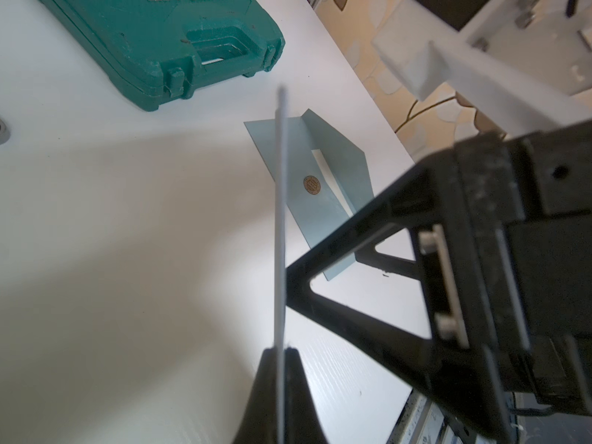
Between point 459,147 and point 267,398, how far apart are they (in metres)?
0.09

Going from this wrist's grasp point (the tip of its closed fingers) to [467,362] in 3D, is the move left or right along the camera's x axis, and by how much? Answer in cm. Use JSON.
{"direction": "right", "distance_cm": 5.7}

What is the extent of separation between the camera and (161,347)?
0.18m

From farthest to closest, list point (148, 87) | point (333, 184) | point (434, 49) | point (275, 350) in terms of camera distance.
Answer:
point (333, 184), point (148, 87), point (434, 49), point (275, 350)

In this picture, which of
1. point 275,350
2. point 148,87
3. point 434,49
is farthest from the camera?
point 148,87

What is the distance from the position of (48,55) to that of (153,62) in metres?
0.10

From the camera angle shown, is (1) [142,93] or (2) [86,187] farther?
(1) [142,93]

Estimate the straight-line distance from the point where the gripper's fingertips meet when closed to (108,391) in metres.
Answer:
0.14

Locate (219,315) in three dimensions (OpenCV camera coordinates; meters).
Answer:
(-0.068, 0.076, 0.213)

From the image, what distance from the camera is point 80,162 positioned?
0.647 feet

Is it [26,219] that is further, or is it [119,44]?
[119,44]

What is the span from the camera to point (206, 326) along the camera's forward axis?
0.668ft

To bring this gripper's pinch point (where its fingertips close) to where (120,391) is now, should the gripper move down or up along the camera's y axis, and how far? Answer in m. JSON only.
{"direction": "down", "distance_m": 0.056}

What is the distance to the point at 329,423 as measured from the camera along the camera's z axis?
0.754ft

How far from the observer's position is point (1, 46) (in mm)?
197

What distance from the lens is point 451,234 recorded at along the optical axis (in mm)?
76

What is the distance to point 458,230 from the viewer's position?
0.07 m

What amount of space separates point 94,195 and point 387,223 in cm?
22.4

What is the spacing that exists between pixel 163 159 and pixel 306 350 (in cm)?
22.8

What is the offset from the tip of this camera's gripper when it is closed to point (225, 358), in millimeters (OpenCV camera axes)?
(-53, 56, 107)

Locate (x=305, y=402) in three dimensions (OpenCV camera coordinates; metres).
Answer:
(0.002, 0.046, 0.068)

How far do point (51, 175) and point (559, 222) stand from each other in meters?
0.29

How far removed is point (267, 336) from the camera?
0.23m

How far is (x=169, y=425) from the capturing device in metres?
0.17

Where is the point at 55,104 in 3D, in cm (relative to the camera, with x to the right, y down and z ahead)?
(-21.0, -9.6, 20.3)

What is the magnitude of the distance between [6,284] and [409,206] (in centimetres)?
23.8

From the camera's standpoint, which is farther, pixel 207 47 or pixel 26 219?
pixel 207 47
